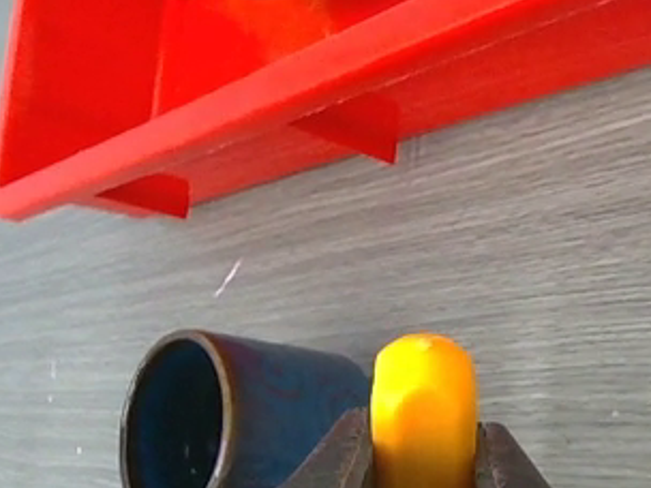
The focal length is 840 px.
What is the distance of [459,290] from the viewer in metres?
0.288

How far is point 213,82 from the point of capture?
17.41 inches

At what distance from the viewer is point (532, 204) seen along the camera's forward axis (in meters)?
0.271

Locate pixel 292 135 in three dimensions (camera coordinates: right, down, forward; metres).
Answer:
(-0.011, -0.038, 0.312)

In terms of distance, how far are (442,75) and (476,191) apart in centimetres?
5.1

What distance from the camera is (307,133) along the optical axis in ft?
0.927

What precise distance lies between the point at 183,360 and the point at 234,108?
0.270ft

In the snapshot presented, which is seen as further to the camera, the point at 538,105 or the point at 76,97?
the point at 76,97

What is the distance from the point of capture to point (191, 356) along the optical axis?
27.6 centimetres

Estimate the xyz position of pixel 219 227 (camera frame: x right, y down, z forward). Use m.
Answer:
(-0.049, -0.007, 0.415)

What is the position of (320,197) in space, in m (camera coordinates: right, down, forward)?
(-0.001, -0.019, 0.360)

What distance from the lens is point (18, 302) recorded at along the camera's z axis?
23.30 inches

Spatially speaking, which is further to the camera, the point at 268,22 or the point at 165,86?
the point at 165,86

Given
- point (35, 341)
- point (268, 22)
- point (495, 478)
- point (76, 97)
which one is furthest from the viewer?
point (35, 341)

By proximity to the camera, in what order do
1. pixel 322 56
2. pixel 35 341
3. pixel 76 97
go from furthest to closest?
pixel 35 341 > pixel 76 97 > pixel 322 56

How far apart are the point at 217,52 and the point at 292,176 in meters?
0.103

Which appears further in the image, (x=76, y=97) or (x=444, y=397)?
(x=76, y=97)

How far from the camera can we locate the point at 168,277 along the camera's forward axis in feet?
1.456

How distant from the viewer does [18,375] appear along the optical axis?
1.861ft

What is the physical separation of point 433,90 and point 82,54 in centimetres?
25.2

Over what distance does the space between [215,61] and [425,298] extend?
0.203m

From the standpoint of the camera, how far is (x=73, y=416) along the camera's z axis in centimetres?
49.6
